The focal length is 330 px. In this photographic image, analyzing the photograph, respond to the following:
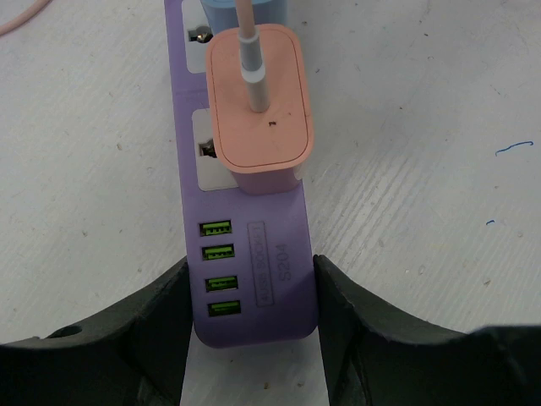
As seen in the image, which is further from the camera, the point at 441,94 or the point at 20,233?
the point at 441,94

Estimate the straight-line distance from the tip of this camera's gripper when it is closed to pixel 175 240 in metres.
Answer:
0.041

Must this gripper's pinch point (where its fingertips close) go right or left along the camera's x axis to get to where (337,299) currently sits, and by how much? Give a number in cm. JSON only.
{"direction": "right", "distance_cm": 2.6}

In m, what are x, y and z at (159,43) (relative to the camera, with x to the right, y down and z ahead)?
(-0.059, -0.082, 0.165)

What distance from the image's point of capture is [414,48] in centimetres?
17.9

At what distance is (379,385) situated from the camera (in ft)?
0.201

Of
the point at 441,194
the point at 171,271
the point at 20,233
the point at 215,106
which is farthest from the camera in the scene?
the point at 441,194

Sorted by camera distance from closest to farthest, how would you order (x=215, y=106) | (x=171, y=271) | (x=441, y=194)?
(x=215, y=106)
(x=171, y=271)
(x=441, y=194)

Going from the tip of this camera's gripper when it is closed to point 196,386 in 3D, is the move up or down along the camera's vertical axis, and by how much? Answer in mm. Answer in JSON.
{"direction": "down", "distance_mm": 58}

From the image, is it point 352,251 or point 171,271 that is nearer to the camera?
point 171,271

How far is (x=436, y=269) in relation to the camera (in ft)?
0.545

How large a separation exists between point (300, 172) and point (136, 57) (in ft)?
0.387

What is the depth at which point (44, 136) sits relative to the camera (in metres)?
0.155

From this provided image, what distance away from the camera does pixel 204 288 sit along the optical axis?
0.121m

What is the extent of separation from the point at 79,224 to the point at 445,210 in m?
0.181

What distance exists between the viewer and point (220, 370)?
0.495 feet

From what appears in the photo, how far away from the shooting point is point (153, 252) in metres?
0.154

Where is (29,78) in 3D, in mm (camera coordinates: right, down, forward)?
(-119, -62, 157)

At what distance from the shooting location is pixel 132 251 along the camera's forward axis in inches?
6.03

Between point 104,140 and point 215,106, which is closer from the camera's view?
point 215,106

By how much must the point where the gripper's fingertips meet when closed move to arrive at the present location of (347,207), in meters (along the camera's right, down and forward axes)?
(0.044, -0.023, 0.017)

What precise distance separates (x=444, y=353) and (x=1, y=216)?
18.3cm

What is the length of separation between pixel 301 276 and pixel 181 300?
0.143ft

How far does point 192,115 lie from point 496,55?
17.3 cm

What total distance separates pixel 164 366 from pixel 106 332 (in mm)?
32

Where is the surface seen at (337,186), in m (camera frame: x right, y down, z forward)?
(0.031, -0.010, 0.166)

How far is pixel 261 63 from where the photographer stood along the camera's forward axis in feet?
0.253
